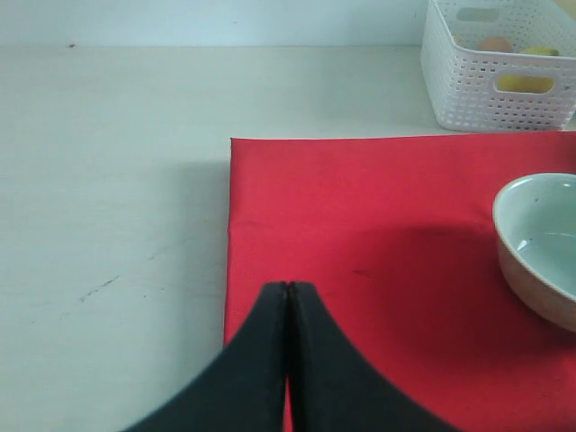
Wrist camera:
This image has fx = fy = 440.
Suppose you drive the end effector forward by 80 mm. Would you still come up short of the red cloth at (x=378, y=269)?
yes

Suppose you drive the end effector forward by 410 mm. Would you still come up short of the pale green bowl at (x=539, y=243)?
no

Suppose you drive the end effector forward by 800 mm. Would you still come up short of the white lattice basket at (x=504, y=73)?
no

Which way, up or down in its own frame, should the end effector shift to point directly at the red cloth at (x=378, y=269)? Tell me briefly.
Shift down.

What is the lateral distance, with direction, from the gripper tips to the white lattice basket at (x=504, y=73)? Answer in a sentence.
Lining my fingers up with the white lattice basket at (x=504, y=73) takes a sideways move of 8.0 in right.

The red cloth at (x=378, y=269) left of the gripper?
no

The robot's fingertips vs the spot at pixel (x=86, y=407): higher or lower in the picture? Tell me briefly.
In the picture, the robot's fingertips appear higher than the spot at pixel (x=86, y=407).

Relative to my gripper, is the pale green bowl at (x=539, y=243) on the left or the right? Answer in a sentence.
The pale green bowl at (x=539, y=243) is positioned to the gripper's right.

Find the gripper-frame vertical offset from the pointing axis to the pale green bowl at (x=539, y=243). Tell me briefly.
It's 2.8 in down.

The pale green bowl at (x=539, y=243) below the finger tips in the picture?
No.

